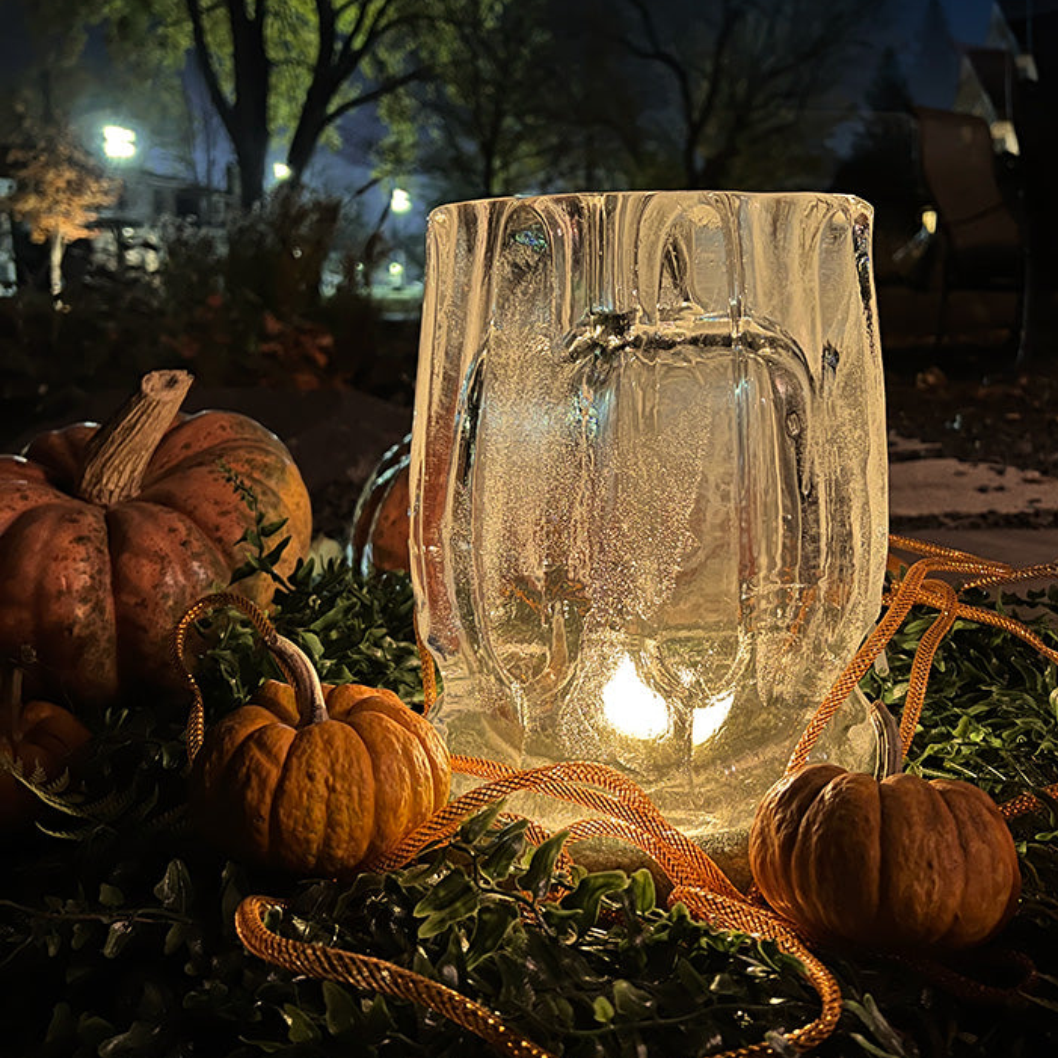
A grasp on the small orange pumpkin at (317,773) requires a jaw opening of about 8.0 centimeters.
The breadth of the pale ribbed pumpkin at (885,861) is about 7.8 centimeters.
The real-world distance between the pale ribbed pumpkin at (885,861) and the small orange pumpkin at (317,773) is approximately 17.8 centimeters.
